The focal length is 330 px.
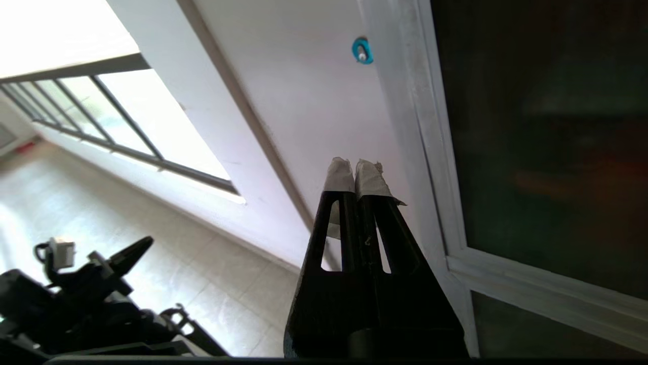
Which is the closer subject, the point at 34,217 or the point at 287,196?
the point at 287,196

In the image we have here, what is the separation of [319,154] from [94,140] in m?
3.014

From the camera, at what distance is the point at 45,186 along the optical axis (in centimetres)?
407.9

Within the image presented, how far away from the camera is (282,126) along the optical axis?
36.22 inches

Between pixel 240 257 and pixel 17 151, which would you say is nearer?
pixel 240 257

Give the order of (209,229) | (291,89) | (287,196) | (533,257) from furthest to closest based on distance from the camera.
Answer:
(209,229) → (287,196) → (291,89) → (533,257)

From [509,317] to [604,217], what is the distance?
282mm

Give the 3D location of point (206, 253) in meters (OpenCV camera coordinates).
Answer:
(-0.796, 0.475, 2.199)

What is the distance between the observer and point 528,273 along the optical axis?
0.429m

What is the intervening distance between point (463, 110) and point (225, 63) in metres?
0.719

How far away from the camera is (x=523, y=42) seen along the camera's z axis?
251 millimetres

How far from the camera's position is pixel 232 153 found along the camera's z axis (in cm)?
117.6

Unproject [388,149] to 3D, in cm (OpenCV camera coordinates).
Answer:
(14.2, -7.3, 73.6)

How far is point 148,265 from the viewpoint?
227.8 cm

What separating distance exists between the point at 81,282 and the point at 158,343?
6.80 inches

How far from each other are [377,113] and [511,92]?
1.336 ft

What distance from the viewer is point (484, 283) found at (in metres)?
0.497

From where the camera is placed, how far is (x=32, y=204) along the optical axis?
3.859m

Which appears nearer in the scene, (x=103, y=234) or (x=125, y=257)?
(x=125, y=257)

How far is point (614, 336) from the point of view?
0.415m

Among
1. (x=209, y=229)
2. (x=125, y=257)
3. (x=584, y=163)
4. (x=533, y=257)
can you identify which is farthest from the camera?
(x=209, y=229)

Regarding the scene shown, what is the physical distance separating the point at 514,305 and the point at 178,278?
2.073 metres

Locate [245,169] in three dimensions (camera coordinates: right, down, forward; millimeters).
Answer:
(-292, -49, 1204)
